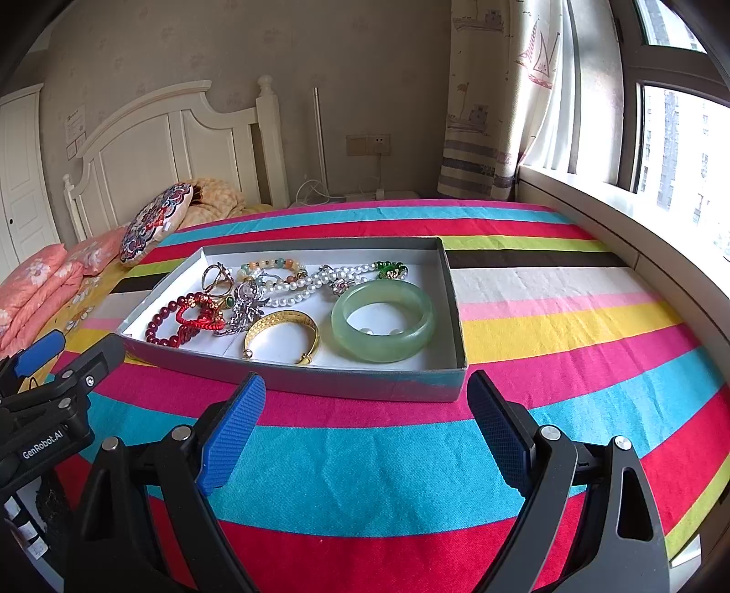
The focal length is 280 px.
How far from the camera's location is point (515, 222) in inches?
15.53

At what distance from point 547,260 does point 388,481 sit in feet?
1.014

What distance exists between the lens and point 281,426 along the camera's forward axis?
152 mm

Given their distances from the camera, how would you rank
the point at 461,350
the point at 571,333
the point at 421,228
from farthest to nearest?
the point at 421,228
the point at 571,333
the point at 461,350

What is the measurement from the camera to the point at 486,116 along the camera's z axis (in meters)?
0.634

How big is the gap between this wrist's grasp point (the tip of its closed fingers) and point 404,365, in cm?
5.9

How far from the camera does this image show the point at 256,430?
0.149 metres

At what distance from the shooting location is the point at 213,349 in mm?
203

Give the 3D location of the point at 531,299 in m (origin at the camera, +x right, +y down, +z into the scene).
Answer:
(0.156, -0.003, 0.235)

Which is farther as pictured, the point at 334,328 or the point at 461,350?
the point at 334,328

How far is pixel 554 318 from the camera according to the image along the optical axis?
0.211 m

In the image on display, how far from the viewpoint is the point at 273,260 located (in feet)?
0.992

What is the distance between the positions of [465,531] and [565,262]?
323mm

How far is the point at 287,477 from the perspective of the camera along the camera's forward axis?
4.95 inches

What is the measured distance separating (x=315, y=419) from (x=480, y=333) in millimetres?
137

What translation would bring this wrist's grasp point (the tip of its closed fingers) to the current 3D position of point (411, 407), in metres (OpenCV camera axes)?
(0.026, 0.027, 0.030)

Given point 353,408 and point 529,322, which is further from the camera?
point 529,322

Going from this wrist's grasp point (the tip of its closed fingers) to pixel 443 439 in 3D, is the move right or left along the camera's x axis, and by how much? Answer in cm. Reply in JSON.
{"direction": "right", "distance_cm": 4.2}

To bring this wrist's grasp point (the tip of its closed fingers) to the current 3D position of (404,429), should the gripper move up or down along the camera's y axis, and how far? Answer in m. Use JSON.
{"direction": "down", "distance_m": 0.035}

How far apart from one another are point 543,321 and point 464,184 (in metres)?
0.684

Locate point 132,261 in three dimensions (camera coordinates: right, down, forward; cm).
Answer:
(-78.6, -13.8, 69.6)

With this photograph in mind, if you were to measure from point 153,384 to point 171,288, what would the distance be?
12.4cm

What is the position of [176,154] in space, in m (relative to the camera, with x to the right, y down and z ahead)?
(-0.837, -0.651, 0.905)

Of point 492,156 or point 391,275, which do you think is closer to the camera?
point 391,275

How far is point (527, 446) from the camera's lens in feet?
0.203

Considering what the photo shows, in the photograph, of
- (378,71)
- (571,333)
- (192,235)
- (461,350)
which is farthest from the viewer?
(378,71)

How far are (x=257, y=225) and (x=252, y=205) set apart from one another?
72.5 centimetres
